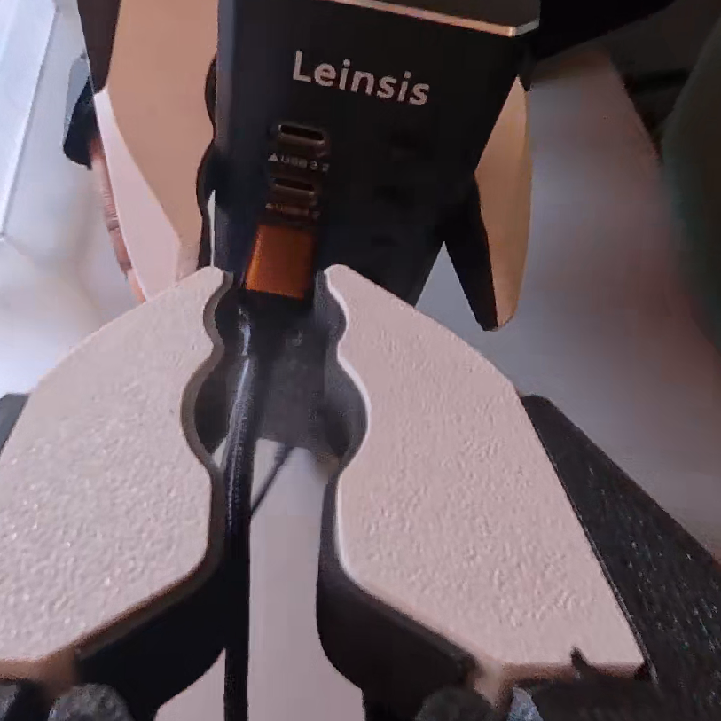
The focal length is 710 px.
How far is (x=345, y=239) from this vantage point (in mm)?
145

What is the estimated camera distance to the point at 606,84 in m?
0.336

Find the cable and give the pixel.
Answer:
(237, 516)

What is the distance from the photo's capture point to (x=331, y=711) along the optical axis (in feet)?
0.798

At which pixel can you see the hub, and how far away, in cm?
(366, 111), 12.0 cm

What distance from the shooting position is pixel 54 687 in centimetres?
6.1

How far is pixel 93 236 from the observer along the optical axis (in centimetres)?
35.3

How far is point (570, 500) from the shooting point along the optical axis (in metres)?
0.084

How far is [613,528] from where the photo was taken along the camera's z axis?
0.081 metres
